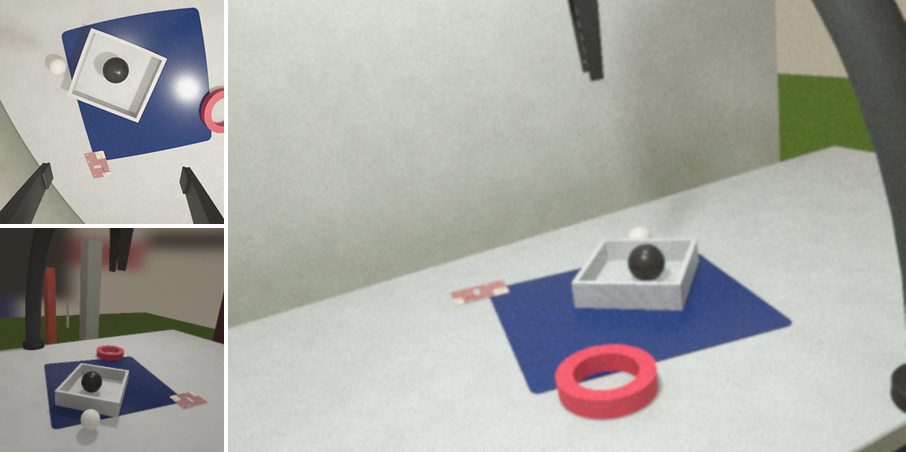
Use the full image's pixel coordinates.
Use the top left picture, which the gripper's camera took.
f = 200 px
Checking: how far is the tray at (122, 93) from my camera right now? 45.6 centimeters
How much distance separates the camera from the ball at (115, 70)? 38.3 centimeters
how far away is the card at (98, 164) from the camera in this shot 52.7 centimeters
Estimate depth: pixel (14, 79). 46.6 centimeters
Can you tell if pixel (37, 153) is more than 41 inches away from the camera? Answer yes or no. no
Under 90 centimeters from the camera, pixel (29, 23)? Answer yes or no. yes
